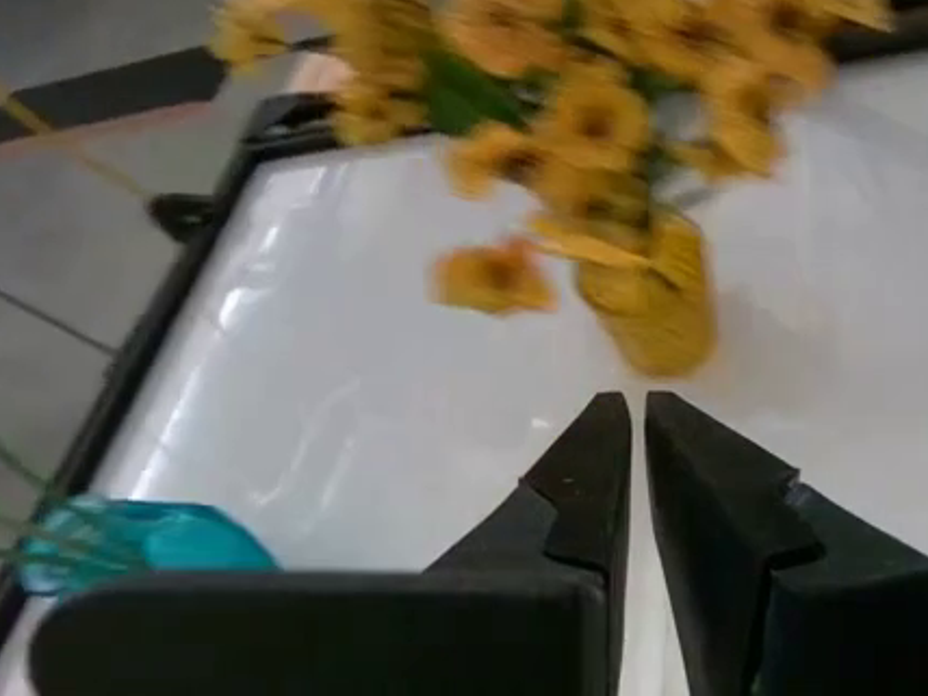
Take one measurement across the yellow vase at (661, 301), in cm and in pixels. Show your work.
Physical span: about 6.6 cm
Edges: (608, 333), (708, 275)
Span in the image = sqrt((708 - 608)^2 + (333 - 275)^2) = 116 px
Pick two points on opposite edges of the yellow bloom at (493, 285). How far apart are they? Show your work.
Physical span: about 1.8 cm
Edges: (490, 248), (496, 312)
Span in the image = sqrt((496 - 490)^2 + (312 - 248)^2) = 64 px
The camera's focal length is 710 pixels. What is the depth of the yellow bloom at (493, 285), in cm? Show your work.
Depth = focal length * physical span / span in the image = 710 * 1.8 / 64 = 20.0 cm
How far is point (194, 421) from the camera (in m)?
0.52
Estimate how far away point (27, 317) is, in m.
2.37
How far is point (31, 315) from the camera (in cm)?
237.1
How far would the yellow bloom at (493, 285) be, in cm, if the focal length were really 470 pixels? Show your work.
Depth = focal length * physical span / span in the image = 470 * 1.8 / 64 = 13.2 cm
